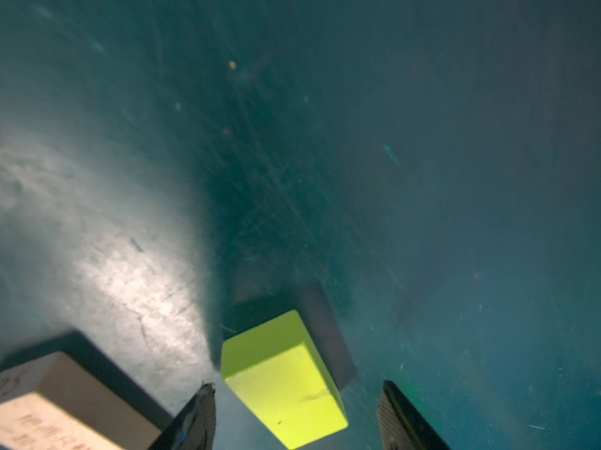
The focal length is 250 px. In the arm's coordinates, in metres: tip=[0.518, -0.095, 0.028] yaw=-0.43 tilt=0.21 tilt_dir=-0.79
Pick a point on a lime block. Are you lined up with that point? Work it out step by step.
Lime block: pixel (283, 381)
Spot straight below the gripper: (299, 376)
Gap right in the image: about -0.006 m
Gap up in the image: about 0.011 m
Image right, in the arm's axes = (cos(yaw), sin(yaw)) = (cos(-0.43), sin(-0.43)) = (0.909, -0.417)
Image up, in the arm's axes = (-sin(yaw), cos(yaw)) = (0.417, 0.909)
Move = gap right * image right + gap up * image up = -0.006 * (0.909, -0.417) + 0.011 * (0.417, 0.909) = (-0.001, 0.013) m
New position = tip + move = (0.518, -0.095) + (-0.001, 0.013) = (0.517, -0.082) m
Length of the move = sqrt((-0.001)^2 + 0.013^2) = 0.013 m
Lined up (within 0.02 m)? 0.013 < 0.02, so yes
